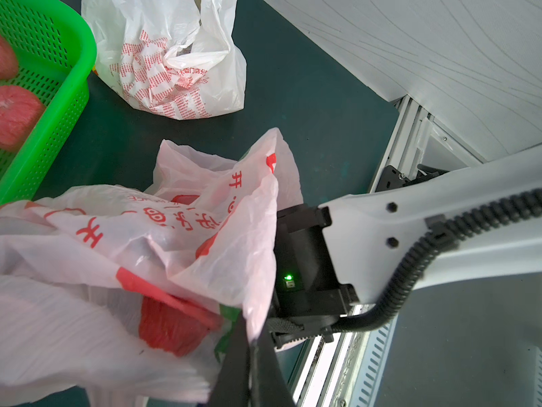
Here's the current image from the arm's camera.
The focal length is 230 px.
The surface at (298, 117) — depth?
Answer: roughly 45.7 centimetres
Tell me: the surface at (435, 93) or the surface at (389, 368), which is nearer the camera?
Answer: the surface at (389, 368)
Of the surface at (78, 174) and the surface at (310, 17), which sits deeper in the scene?
Answer: the surface at (310, 17)
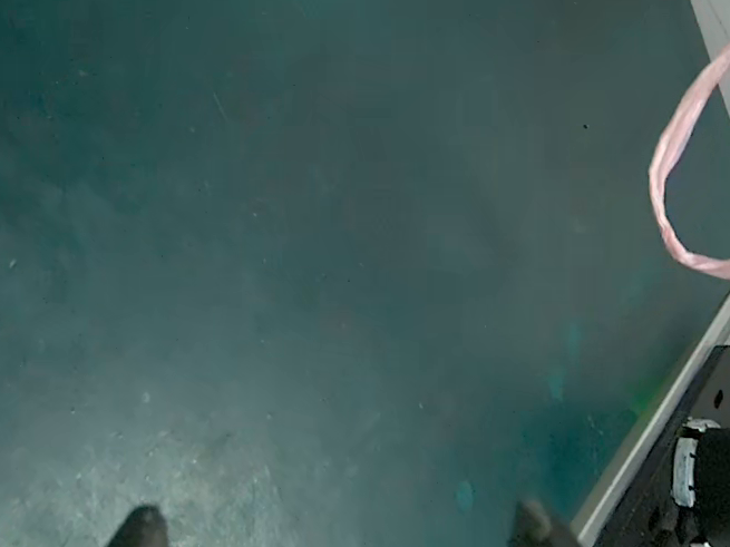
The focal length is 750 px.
The surface at (88, 119) — depth?
Answer: roughly 23.4 centimetres
Tell me: the surface at (701, 401) or the surface at (292, 403), which is nearer the camera?
Answer: the surface at (292, 403)
Of the surface at (624, 536) and the surface at (105, 425), which sits deeper in the scene?
Answer: the surface at (624, 536)
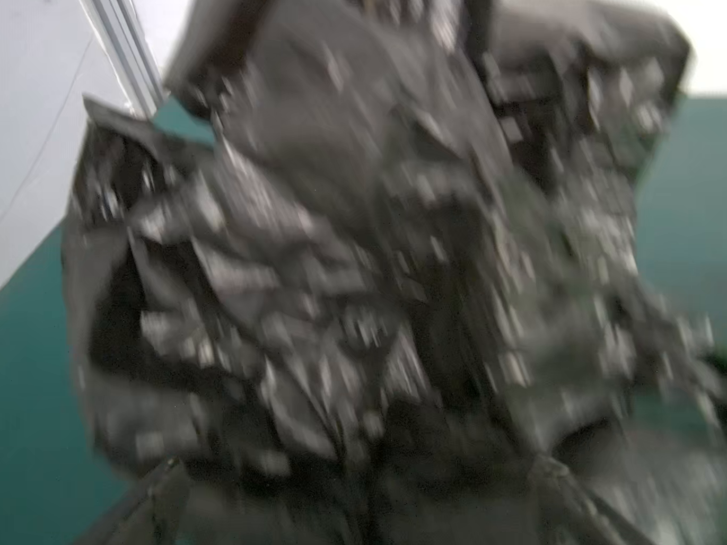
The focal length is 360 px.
The surface at (0, 88) — depth?
Answer: roughly 27.1 centimetres
Tell me: the surface at (70, 1) or the surface at (425, 181), which is nearer the camera?
Answer: the surface at (425, 181)
Of the surface at (245, 210) and the surface at (718, 164), which sits deeper in the scene?
Answer: the surface at (718, 164)
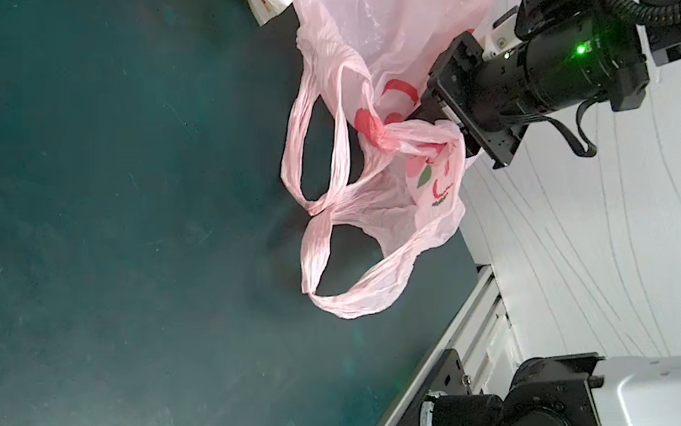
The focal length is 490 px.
The surface at (408, 389) — depth?
Answer: roughly 47.3 centimetres
Tell me: the surface at (403, 183) or the surface at (169, 225), which is nearer the camera?
Answer: the surface at (169, 225)
Of the surface at (122, 327) and the surface at (679, 51), which sits deeper in the scene?
Answer: the surface at (679, 51)
